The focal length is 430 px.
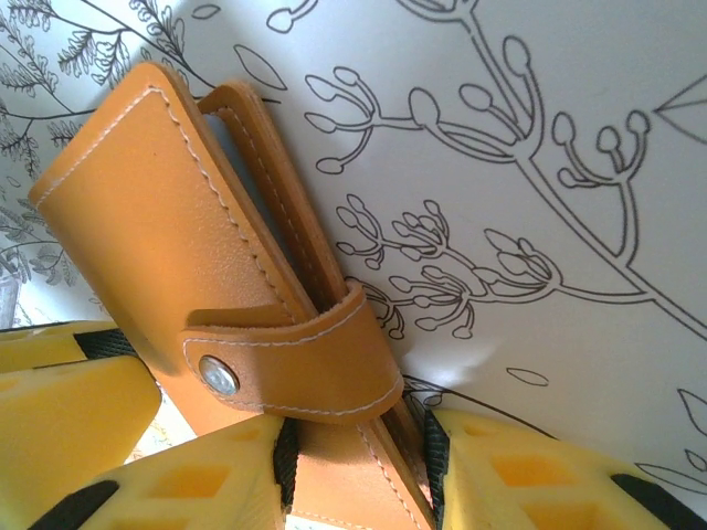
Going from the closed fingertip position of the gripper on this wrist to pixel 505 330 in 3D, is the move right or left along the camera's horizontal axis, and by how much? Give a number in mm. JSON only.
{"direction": "right", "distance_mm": 24}

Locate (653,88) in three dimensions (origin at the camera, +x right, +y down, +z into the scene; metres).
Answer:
(0.033, -0.019, 0.047)

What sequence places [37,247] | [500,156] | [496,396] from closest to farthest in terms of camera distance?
[500,156] → [496,396] → [37,247]

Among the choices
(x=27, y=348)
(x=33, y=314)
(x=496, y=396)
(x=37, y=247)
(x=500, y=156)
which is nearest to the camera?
(x=500, y=156)

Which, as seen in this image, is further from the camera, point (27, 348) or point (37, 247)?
point (37, 247)

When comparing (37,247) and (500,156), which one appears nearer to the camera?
(500,156)

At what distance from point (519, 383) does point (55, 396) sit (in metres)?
0.089

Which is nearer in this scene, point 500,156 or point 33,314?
point 500,156

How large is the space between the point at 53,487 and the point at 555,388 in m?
0.094

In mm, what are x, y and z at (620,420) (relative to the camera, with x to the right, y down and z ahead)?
(43, 25, 69)

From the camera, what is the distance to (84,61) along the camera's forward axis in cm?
9.3

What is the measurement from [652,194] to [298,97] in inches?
2.07

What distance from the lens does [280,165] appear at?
7.2 cm

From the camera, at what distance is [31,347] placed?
121mm

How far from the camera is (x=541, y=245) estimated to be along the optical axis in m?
0.062

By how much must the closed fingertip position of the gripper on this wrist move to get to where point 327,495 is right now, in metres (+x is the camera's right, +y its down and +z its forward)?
(-0.008, 0.020, 0.009)

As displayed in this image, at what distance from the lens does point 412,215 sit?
71mm

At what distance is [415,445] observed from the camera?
92mm

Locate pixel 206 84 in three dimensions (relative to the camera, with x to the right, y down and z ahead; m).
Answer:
(-0.028, -0.033, 0.079)

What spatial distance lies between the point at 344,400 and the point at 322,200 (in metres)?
0.035

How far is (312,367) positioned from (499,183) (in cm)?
4.1

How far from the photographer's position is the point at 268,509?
0.222ft

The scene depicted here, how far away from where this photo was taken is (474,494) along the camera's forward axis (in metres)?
0.061

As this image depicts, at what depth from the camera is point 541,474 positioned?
7.0 centimetres

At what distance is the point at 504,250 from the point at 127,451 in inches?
3.58

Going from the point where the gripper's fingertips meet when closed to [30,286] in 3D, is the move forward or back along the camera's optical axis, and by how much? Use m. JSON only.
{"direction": "forward", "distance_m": 0.089}

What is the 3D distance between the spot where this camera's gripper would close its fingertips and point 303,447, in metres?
0.014
